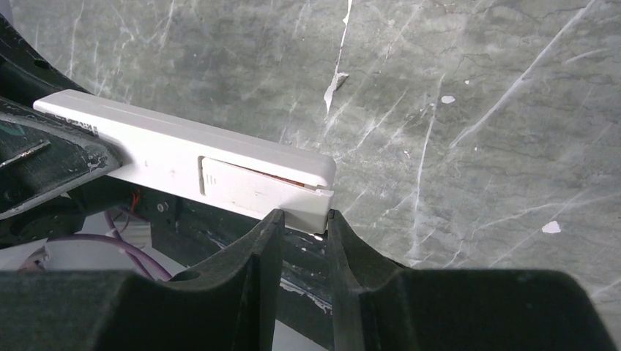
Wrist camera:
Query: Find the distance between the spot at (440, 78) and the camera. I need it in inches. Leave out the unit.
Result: 8.3
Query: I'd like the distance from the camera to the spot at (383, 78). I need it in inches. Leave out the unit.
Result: 9.0
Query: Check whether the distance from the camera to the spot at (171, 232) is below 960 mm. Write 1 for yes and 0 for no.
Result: 1
